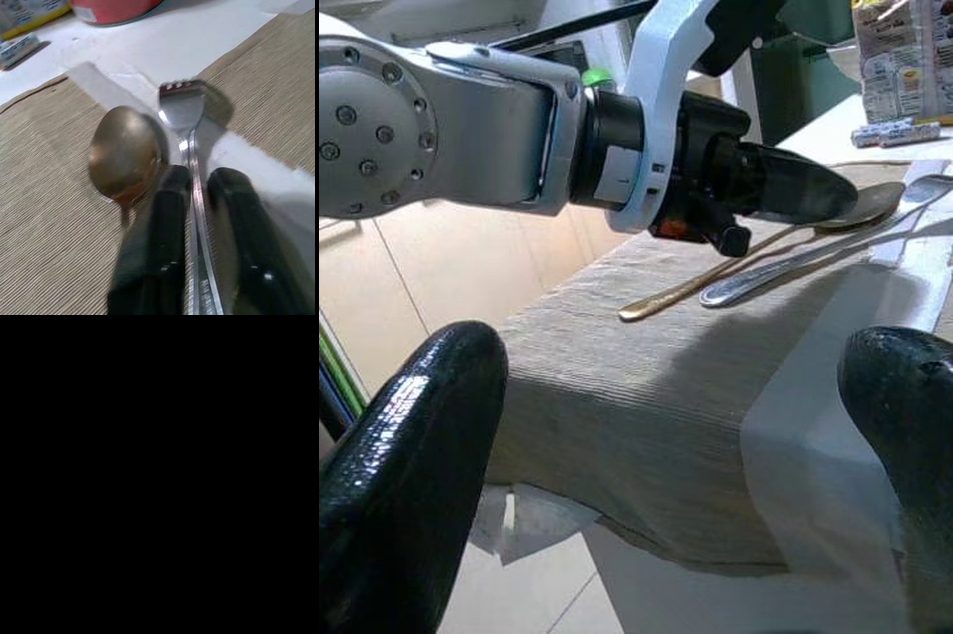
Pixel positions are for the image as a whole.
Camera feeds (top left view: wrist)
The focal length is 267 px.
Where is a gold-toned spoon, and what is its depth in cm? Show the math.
Location: (123, 153)
Edge pixels: (102, 193), (146, 118)
Span in the image = sqrt((146 - 102)^2 + (193 - 118)^2) = 87 px
True span: about 5.3 cm
Depth = focal length * true span / span in the image = 267 * 5.3 / 87 = 16.3 cm
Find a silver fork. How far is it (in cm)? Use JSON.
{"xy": [185, 125], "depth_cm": 14.7}
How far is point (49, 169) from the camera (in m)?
0.17
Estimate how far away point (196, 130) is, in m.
0.16
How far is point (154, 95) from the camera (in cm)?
18.7
